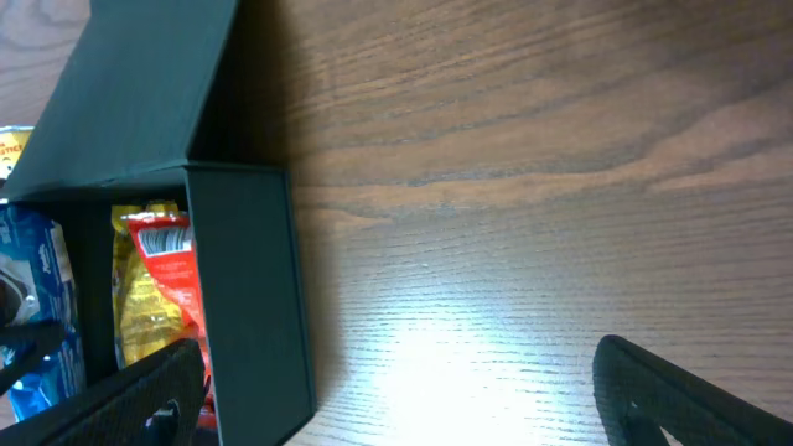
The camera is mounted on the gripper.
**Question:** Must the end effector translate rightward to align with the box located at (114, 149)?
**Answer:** No

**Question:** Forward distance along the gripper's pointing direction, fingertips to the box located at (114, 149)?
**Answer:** 6.6 in forward.

